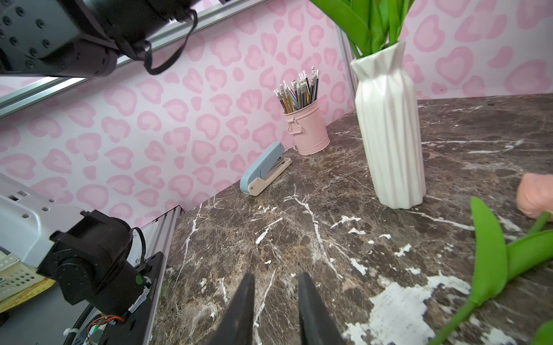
Q1. If the white ribbed vase slides left in the image, does the sideways gap between it and the blue stapler get smaller?
(A) no
(B) yes
A1. B

Q2. If the gripper traveled in a straight line from the camera to each object, which trip would be shorter, the blue stapler or the white ribbed vase?
(A) the blue stapler
(B) the white ribbed vase
A2. B

Q3. Compared with the white ribbed vase, does the blue stapler need the focus ring turned more toward minimum focus?
(A) yes
(B) no
A3. B

Q4. In OpenGL-style texture coordinates with v = 0 at the bottom of the image, which has the smaller v, the blue stapler or the white ribbed vase?
(A) the white ribbed vase
(B) the blue stapler
A4. B

Q5. If a reach ended at the white ribbed vase instead of the blue stapler, which way must the arm go to fix it, left or right?
(A) left
(B) right
A5. A

